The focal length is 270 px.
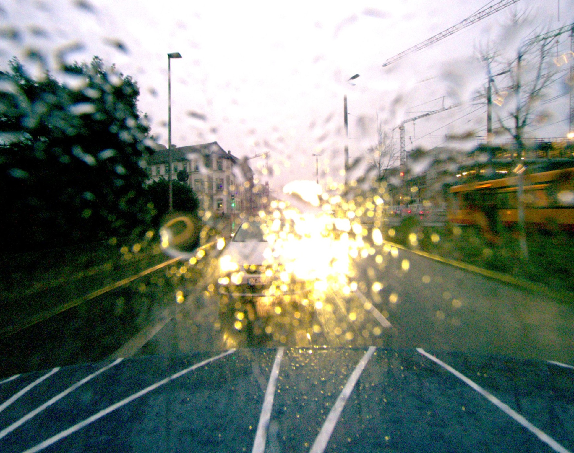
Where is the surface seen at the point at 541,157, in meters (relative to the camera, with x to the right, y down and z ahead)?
(68.55, -18.66, 72.63)

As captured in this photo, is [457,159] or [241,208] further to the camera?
[457,159]

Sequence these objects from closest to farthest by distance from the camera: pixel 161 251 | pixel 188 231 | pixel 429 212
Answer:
1. pixel 161 251
2. pixel 188 231
3. pixel 429 212

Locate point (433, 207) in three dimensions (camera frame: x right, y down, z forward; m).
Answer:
(35.08, -4.64, 65.02)

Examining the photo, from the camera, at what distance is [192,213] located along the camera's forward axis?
16.1m

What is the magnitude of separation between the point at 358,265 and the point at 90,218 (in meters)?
9.17

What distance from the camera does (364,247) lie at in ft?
38.1

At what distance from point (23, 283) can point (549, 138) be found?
87865mm

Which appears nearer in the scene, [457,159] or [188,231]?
[188,231]

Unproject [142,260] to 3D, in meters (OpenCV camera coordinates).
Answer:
(-4.71, 1.09, 8.72)

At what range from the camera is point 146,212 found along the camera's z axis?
39.9 feet

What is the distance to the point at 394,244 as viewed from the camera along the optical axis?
11.1 m

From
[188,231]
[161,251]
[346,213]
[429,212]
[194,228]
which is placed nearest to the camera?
[161,251]

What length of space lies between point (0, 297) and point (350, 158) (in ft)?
71.7

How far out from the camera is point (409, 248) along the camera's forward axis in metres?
10.3

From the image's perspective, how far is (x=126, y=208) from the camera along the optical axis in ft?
34.1

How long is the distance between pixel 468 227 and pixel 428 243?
35.9ft

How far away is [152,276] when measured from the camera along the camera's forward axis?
746 cm

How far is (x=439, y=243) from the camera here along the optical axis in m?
11.5

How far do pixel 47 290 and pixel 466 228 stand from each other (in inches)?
869

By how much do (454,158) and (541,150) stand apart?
18.3m

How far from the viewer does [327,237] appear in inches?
686
